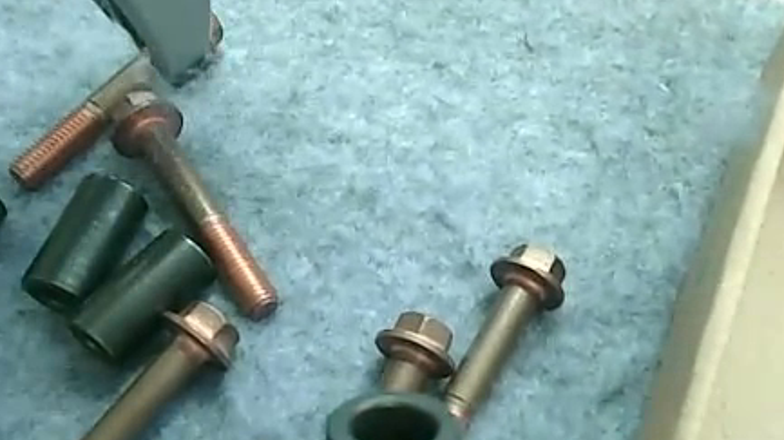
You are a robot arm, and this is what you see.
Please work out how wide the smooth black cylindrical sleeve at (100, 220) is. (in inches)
0.7in
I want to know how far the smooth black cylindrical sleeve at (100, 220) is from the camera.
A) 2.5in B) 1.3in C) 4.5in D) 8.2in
D)
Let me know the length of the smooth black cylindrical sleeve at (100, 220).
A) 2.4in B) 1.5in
B)
